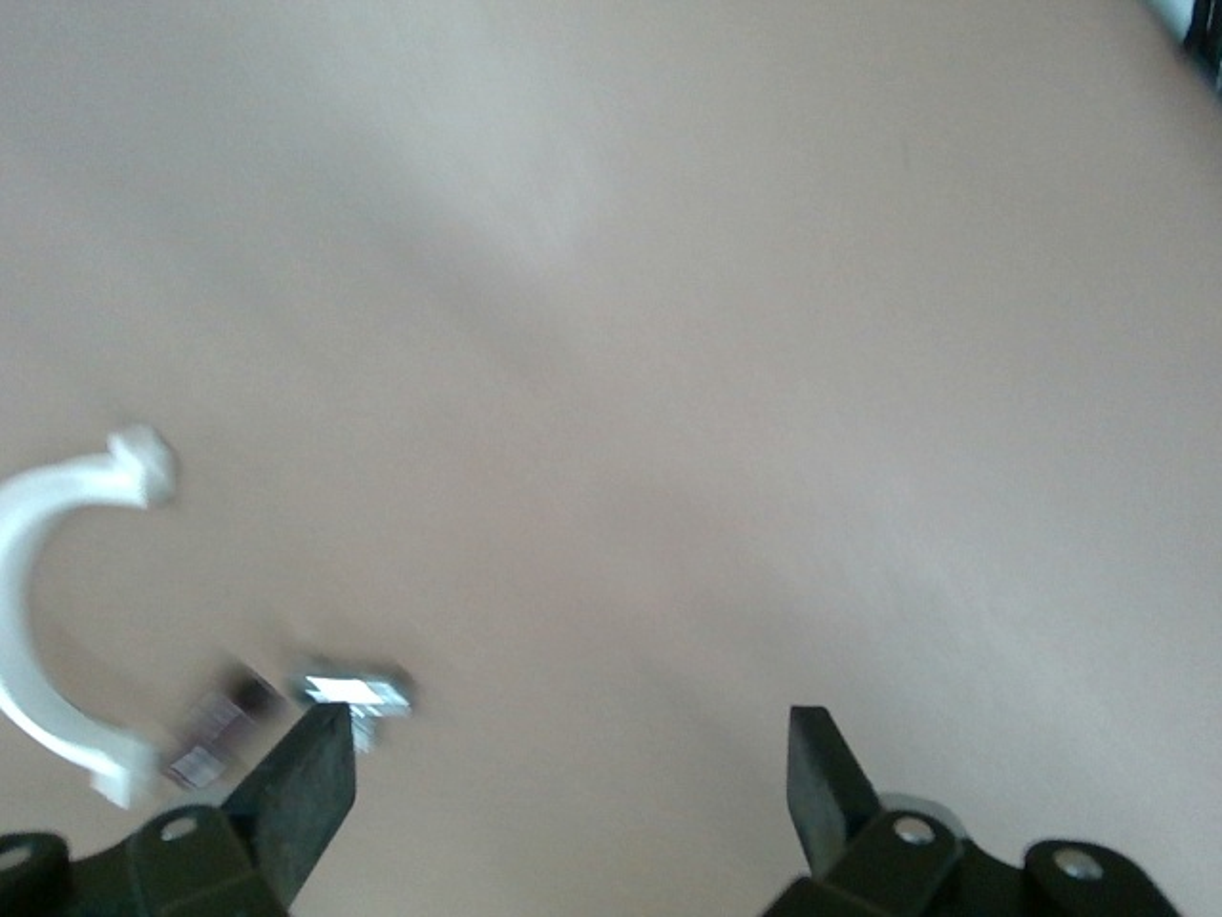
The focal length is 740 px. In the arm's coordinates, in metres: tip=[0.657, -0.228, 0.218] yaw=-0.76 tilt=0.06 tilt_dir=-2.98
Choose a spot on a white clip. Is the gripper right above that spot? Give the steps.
White clip: at (14, 621)
Where the gripper would land: (612, 529)
Gap right in the image: about -0.334 m
Gap up in the image: about -0.051 m
Image right, in the arm's axes = (cos(yaw), sin(yaw)) = (cos(-0.76), sin(-0.76)) = (0.725, -0.689)
Image up, in the arm's axes = (-sin(yaw), cos(yaw)) = (0.689, 0.725)
Move = gap right * image right + gap up * image up = -0.334 * (0.725, -0.689) + (-0.051) * (0.689, 0.725) = (-0.277, 0.193) m
New position = tip + move = (0.657, -0.228) + (-0.277, 0.193) = (0.380, -0.035) m
Distance to move = sqrt((-0.277)^2 + 0.193^2) = 0.338 m
Lined up (within 0.02 m)? 0.338 >= 0.02, so no
